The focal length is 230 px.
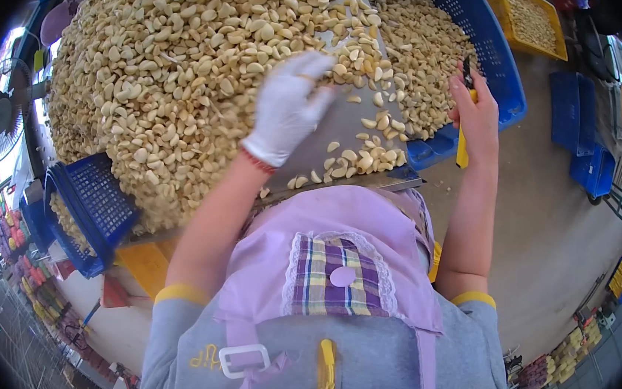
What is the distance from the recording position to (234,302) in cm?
17.3

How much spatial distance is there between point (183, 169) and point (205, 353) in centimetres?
31.1

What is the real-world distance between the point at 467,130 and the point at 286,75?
0.789 ft

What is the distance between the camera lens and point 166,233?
47.5cm

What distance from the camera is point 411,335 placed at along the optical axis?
0.487 ft

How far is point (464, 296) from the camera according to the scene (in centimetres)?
22.8

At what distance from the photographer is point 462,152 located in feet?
0.978

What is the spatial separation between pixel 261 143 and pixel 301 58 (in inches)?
4.67

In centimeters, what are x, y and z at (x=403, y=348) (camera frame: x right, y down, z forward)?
(7.5, 12.4, 14.3)

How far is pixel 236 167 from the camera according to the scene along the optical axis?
0.919 feet

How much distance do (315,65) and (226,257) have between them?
27.8 cm

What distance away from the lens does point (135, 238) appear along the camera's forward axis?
47.1cm

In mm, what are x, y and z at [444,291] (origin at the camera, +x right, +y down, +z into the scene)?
(219, 156, 303)

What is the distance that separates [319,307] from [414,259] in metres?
0.143

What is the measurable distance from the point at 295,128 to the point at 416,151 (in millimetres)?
315

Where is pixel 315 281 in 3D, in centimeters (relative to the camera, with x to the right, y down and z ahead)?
(0.3, 6.6, 16.5)

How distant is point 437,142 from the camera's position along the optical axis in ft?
1.662

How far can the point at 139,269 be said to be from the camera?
3.447 ft
